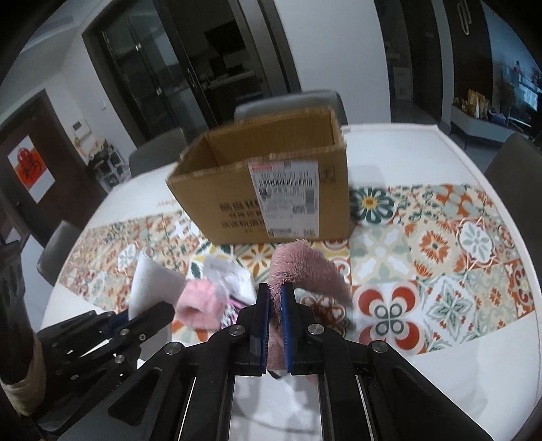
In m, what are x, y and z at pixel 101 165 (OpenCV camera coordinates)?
(-1.700, -0.675, 1.456)

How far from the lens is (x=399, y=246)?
259mm

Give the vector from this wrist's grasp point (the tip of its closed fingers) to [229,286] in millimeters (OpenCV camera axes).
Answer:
(-55, 27, 115)

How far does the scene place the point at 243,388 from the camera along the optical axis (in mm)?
197

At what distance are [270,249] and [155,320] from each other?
0.22 m

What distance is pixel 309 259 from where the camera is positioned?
0.410 feet

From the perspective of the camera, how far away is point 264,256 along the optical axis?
315 mm

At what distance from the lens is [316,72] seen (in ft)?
3.21

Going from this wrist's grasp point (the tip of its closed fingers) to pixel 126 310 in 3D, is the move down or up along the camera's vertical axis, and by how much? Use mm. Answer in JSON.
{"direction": "down", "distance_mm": 23}

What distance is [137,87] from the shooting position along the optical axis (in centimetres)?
116.9

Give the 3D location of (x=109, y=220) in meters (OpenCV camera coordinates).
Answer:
(-0.622, -0.050, 0.610)

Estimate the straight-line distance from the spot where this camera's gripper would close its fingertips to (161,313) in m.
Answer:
0.09

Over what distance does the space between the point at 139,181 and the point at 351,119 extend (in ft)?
4.29

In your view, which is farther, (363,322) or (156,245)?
(156,245)

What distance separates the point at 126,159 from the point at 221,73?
2349 mm

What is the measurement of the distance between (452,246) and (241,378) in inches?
13.48

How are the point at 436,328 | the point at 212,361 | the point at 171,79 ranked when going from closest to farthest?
1. the point at 212,361
2. the point at 436,328
3. the point at 171,79

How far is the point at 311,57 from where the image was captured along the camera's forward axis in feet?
2.97

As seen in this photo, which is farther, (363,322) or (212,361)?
(363,322)

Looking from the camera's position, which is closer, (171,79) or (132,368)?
(132,368)

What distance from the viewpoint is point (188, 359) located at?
0.06 m

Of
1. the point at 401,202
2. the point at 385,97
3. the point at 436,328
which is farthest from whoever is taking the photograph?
the point at 385,97

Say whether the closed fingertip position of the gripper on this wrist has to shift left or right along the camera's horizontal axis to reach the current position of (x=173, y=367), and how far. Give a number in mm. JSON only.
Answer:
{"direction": "left", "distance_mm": 34}

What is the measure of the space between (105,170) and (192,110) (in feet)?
3.61

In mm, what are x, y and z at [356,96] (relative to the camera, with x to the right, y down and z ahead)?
(531, -879, 1052)

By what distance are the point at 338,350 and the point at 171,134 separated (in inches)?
34.15

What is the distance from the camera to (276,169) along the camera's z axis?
0.21m
